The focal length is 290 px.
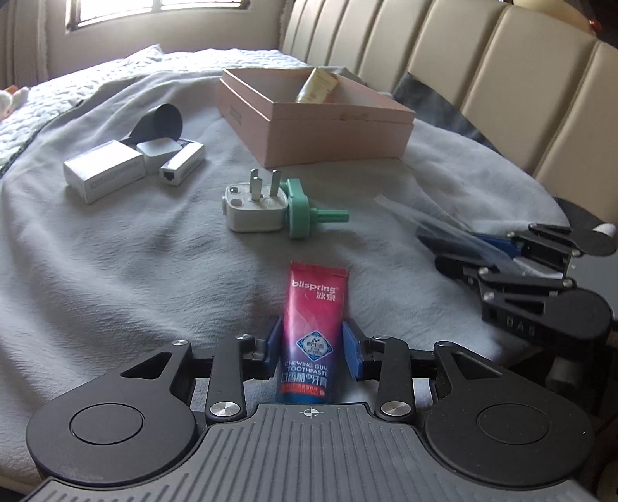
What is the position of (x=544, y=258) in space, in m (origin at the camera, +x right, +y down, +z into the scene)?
(0.187, 0.005, 0.174)

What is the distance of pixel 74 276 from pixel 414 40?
0.718 m

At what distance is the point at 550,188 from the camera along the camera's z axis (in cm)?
30.7

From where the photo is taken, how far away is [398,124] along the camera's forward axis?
12.68 inches

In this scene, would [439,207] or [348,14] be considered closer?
[439,207]

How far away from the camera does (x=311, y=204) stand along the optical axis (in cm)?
24.3

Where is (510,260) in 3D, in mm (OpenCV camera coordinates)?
(152, 6, 181)

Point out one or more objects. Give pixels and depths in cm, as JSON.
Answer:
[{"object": "small adapter", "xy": [181, 166], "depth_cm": 24.4}, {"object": "grey blanket", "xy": [116, 270], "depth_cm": 15.7}, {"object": "padded headboard", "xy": [484, 77], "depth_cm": 37.0}, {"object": "white plug", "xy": [255, 208], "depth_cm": 19.4}, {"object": "open pink box", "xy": [333, 135], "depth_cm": 29.1}, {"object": "cream tube", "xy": [317, 86], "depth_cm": 39.6}]

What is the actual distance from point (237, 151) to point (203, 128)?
0.085 meters

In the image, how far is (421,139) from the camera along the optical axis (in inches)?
16.95

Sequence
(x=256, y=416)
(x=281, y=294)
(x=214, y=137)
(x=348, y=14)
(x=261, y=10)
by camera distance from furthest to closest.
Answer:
(x=261, y=10) > (x=348, y=14) > (x=214, y=137) > (x=281, y=294) > (x=256, y=416)

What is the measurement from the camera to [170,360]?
7.6 centimetres

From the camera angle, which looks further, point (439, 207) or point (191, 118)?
point (191, 118)

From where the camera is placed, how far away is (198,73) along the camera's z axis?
49.3 centimetres

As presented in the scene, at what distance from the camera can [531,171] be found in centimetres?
33.5

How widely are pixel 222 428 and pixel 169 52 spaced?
7.780 feet

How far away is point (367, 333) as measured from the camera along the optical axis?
15.6cm

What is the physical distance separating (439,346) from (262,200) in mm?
154
